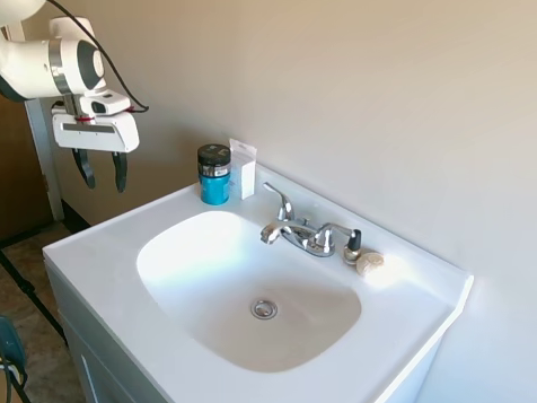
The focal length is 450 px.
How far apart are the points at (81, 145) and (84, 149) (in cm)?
2.7
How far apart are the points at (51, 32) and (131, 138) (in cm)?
23.4
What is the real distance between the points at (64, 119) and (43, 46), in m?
0.200
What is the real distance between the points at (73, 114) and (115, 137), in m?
0.090
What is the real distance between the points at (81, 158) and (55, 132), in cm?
7.6
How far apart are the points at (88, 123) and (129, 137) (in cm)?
9.6
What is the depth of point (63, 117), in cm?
92.9
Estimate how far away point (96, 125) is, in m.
0.902
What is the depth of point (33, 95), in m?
0.777
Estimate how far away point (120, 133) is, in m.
0.874
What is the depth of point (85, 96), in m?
0.862
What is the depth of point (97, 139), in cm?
91.3
